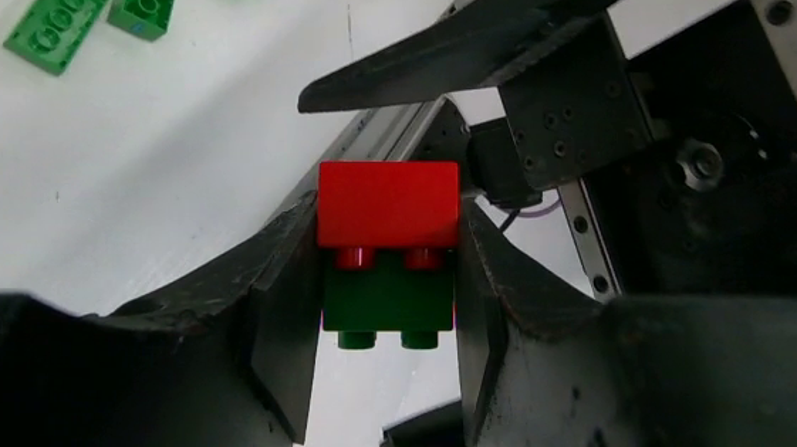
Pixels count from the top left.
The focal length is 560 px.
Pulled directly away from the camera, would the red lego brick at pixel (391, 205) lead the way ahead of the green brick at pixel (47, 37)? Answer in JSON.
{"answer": "no"}
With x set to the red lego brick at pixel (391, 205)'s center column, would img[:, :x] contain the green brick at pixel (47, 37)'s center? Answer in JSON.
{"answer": "yes"}
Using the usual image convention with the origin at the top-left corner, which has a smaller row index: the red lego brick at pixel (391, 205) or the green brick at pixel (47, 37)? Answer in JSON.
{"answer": "the green brick"}
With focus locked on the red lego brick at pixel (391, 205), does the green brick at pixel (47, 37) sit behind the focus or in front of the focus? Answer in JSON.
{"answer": "behind the focus"}
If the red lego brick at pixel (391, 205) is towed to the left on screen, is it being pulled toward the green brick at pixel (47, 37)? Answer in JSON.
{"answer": "yes"}
